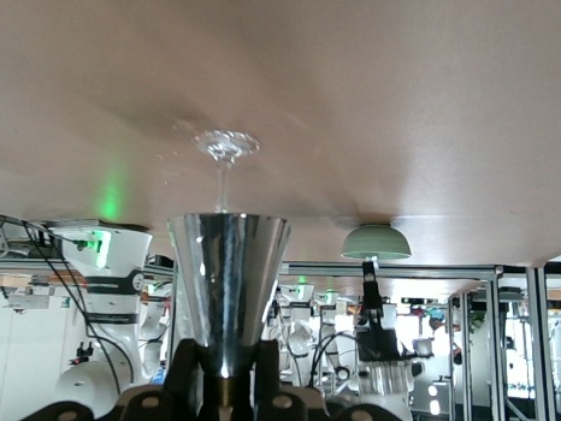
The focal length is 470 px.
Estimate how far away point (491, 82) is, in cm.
32.8
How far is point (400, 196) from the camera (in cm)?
66.1
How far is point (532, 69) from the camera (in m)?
0.307
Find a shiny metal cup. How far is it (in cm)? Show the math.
Position in the image: (230, 251)
Edge pixels: (229, 214), (229, 377)
Size in pixels = 377 - 214 = 163 px
Actual size ≈ 4.8 cm
Distance from the camera = focal length × actual size / size in pixels = 470 × 4.8 / 163 = 13.8 cm
